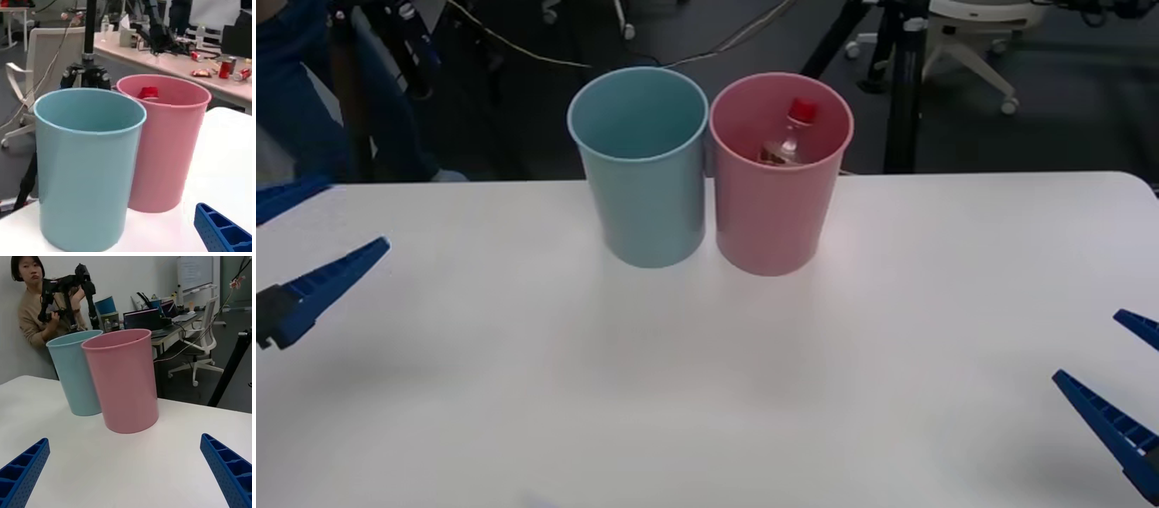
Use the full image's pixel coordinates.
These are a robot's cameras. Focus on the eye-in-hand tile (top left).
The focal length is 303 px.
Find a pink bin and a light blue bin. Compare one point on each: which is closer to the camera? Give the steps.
Pink bin: at (166, 150), depth ≈ 50.3 cm
Light blue bin: at (88, 174), depth ≈ 40.2 cm
Depths: 40.2 < 50.3
Answer: light blue bin
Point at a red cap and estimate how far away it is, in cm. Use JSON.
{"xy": [149, 92], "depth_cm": 59.3}
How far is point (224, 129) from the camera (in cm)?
91.2
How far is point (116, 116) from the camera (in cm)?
51.0
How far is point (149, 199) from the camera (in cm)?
55.8
